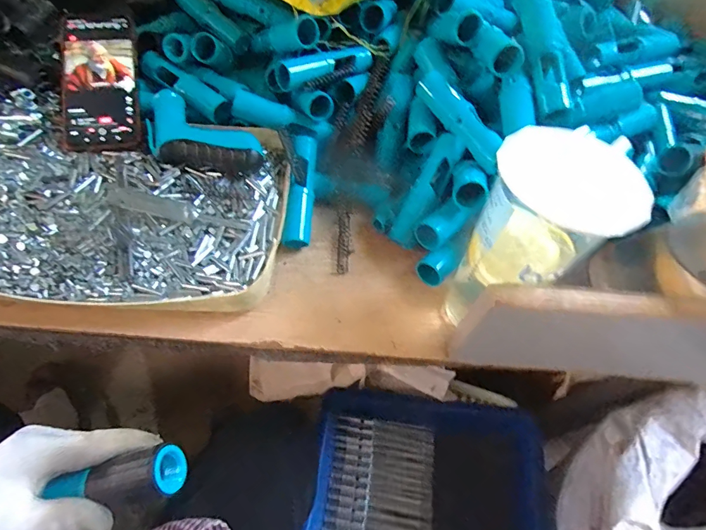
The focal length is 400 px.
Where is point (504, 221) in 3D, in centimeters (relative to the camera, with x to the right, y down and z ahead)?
(10.3, -3.0, 29.0)

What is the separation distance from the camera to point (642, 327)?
44.6cm

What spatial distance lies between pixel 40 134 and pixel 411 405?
55.4 cm

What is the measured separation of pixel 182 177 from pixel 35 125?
0.579 ft

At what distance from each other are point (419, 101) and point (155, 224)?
0.304 meters

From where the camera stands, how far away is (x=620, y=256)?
0.385 meters

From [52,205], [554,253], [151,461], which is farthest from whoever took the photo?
[52,205]

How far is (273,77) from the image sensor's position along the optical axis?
18.49 inches

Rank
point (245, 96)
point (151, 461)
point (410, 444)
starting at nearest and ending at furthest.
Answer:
point (151, 461), point (245, 96), point (410, 444)

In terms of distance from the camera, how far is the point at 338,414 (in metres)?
0.550

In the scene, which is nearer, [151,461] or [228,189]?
[151,461]

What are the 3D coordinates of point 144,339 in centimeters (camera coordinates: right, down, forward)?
(-19.3, 6.9, 36.0)

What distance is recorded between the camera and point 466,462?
53.1 centimetres

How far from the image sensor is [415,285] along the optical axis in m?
0.423

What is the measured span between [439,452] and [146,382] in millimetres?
752

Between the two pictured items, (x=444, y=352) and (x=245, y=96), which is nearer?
(x=444, y=352)

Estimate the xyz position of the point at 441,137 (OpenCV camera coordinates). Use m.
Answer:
(0.088, -0.131, 0.424)

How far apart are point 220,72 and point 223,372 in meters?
0.692

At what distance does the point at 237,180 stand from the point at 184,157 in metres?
0.058

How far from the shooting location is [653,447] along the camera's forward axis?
377 millimetres

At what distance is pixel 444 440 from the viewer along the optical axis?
547mm

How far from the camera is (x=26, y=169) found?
1.251 feet

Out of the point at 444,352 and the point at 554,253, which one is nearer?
the point at 554,253
